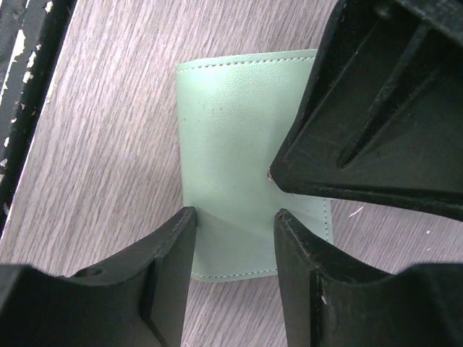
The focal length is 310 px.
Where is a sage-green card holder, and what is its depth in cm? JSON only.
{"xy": [239, 90], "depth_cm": 13.8}
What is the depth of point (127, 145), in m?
0.160
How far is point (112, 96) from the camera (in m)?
0.154
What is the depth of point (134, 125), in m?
0.158
